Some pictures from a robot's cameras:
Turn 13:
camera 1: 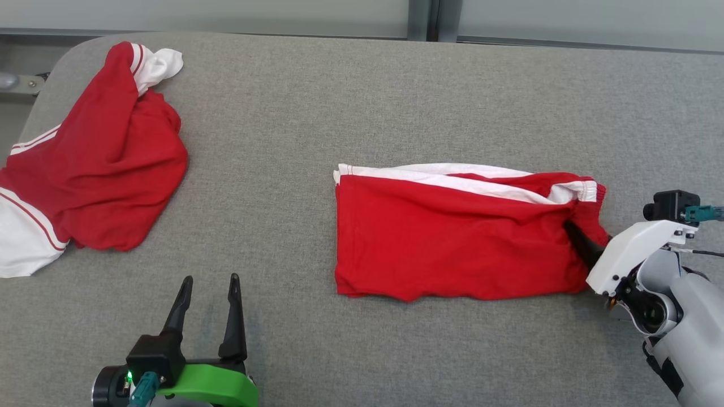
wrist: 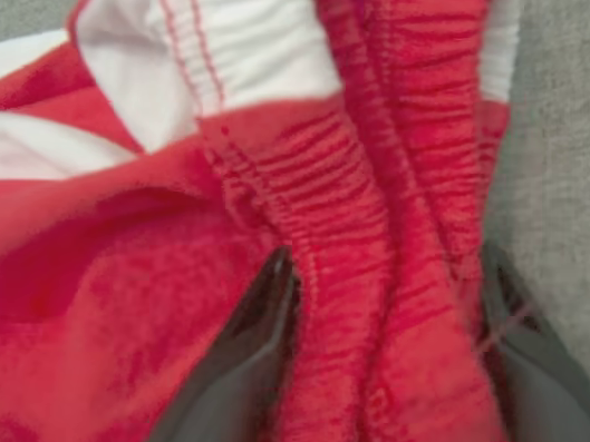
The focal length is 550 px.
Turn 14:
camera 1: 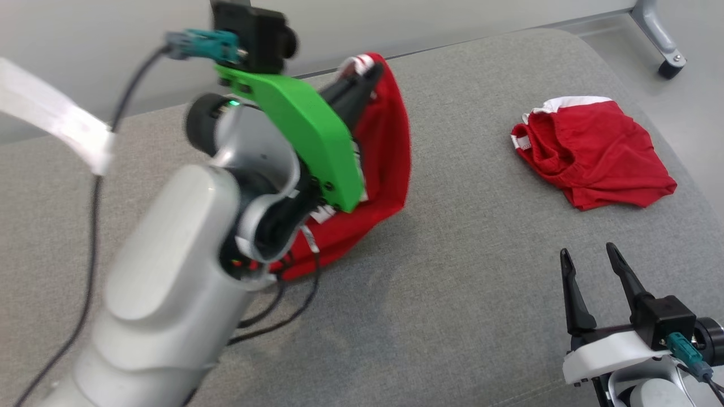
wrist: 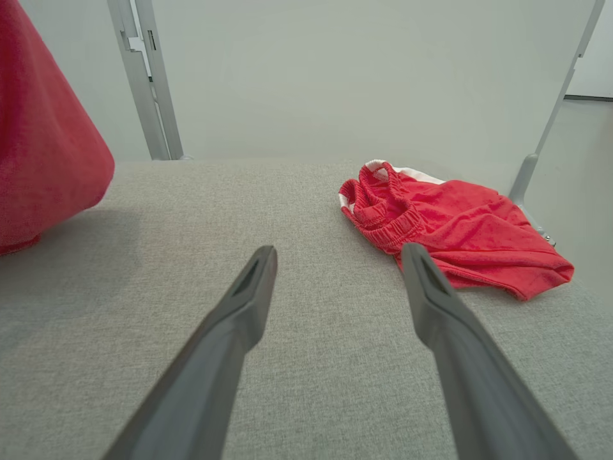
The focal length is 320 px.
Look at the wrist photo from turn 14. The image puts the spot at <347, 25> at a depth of 0.644 m.
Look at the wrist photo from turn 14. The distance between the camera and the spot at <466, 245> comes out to 0.260 m.
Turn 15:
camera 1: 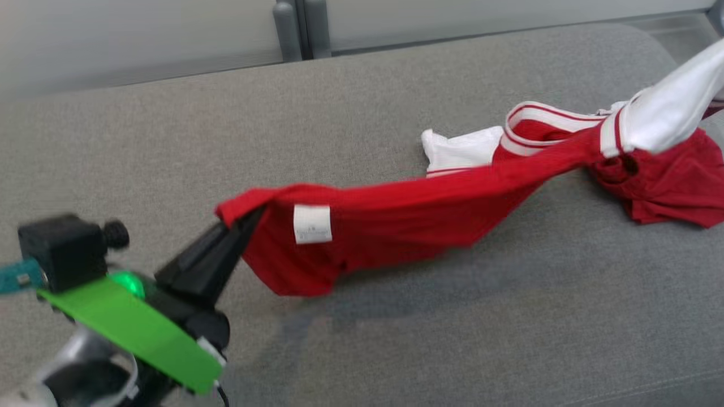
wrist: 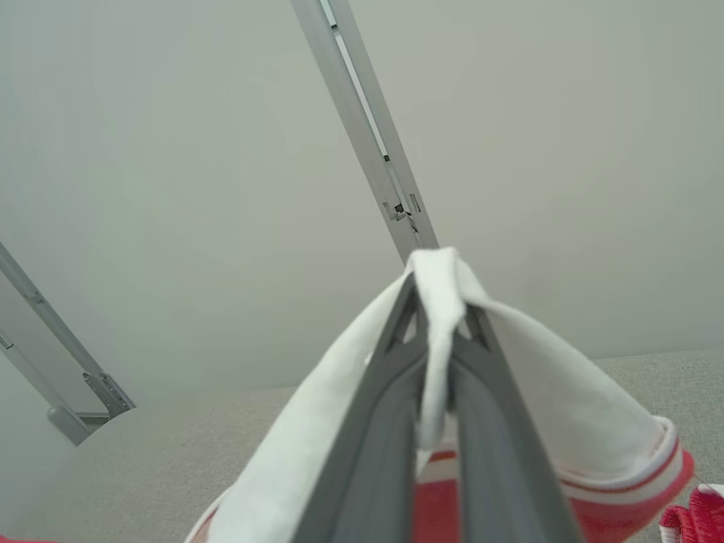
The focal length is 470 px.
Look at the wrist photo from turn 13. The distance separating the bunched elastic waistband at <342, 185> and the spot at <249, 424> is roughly 0.035 m.
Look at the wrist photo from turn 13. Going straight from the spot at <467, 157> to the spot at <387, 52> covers 0.021 m.
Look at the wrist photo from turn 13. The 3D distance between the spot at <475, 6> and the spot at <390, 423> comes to 0.063 m.
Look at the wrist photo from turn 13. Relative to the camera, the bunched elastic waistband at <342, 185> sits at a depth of 0.079 m.
